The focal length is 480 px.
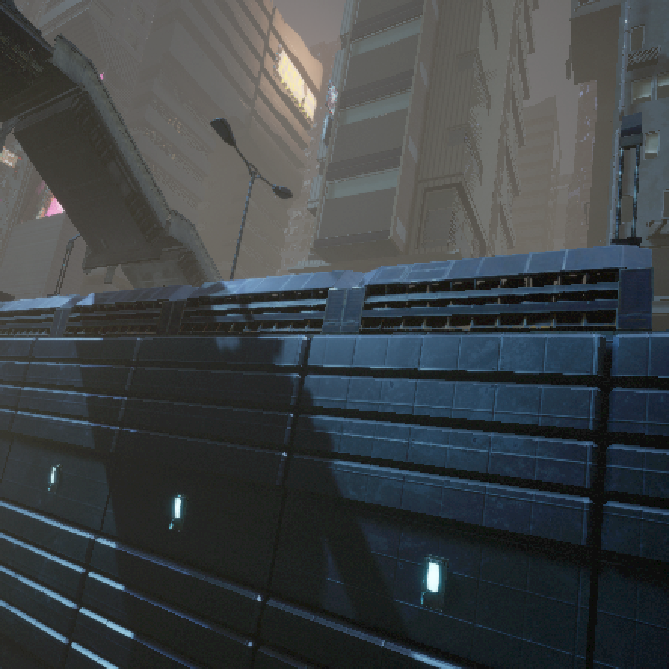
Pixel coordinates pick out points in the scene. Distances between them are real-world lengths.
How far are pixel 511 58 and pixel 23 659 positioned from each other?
5558 cm

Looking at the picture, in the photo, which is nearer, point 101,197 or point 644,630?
point 644,630

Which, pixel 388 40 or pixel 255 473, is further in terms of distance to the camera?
pixel 388 40

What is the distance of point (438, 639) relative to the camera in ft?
27.4

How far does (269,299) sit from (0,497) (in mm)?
12567

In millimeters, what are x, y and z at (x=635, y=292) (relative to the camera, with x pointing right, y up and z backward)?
(5250, 672, -9265)

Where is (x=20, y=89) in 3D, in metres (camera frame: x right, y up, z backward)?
(-11.23, 8.62, -17.16)

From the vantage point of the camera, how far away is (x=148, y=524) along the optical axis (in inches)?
478

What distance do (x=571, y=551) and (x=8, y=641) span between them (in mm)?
15962

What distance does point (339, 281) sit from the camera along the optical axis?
1264 centimetres

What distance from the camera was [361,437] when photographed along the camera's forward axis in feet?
33.1

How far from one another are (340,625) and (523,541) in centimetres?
383

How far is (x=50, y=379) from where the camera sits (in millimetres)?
15911

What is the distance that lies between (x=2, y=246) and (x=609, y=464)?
5778cm

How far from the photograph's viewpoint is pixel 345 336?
11213mm

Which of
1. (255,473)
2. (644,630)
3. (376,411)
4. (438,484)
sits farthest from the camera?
(255,473)

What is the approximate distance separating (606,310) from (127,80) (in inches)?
2029

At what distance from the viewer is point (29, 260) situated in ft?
138

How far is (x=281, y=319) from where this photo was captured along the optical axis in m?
12.7

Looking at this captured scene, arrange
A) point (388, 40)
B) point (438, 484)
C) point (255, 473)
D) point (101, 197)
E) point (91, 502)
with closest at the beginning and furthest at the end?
point (438, 484) < point (255, 473) < point (91, 502) < point (101, 197) < point (388, 40)

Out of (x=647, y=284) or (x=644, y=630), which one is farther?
(x=647, y=284)

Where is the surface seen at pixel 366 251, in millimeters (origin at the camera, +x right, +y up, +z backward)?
(1965, 5431, -33980)

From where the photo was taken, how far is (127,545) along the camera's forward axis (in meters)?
12.3
